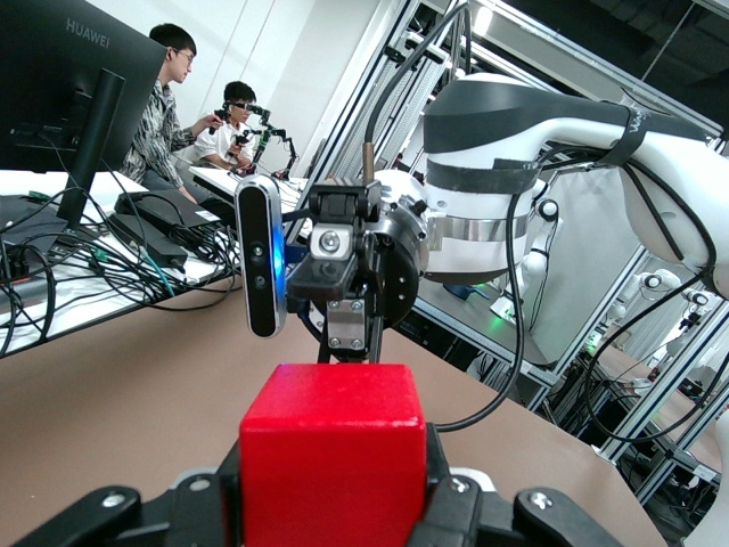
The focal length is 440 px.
What's the depth of the spot at (219, 288) in this frame?
(a) 49.7 centimeters
(b) 102.9 centimeters
b
Determine whether the spot at (689, 182) is positioned at a distance of less than 20 centimeters from the camera.
(a) No
(b) Yes
a
From where the camera sits, does the spot at (291, 498) lie nearer than the spot at (48, 121)?
(a) Yes
(b) No
a
What's the depth of the spot at (352, 506) in this frame?
(a) 11.3 centimeters
(b) 23.5 centimeters
(c) 2.6 centimeters
(d) 5.5 centimeters
a
how far between the spot at (490, 194) and the spot at (352, 506)
(a) 6.7 centimeters
(b) 32.0 centimeters
(c) 19.0 centimeters
(d) 11.3 centimeters
b
Depth of the spot at (490, 194) from the viewer?
(a) 38.3 centimeters
(b) 24.7 centimeters
(c) 16.0 centimeters
a
